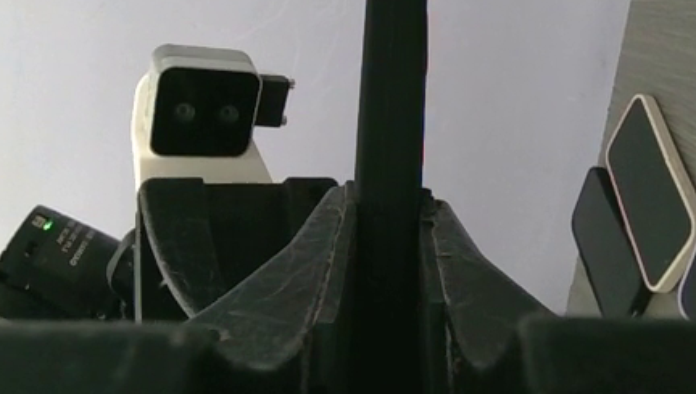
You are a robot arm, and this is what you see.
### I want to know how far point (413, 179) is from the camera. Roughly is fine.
It's about 0.12 meters away.

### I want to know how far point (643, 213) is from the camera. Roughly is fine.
It's about 0.51 meters away.

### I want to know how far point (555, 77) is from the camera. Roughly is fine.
It's about 0.69 meters away.

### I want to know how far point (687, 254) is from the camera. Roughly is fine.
It's about 0.45 meters away.

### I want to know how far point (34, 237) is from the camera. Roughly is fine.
It's about 0.32 meters away.

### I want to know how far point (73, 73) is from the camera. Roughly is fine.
It's about 0.69 meters away.

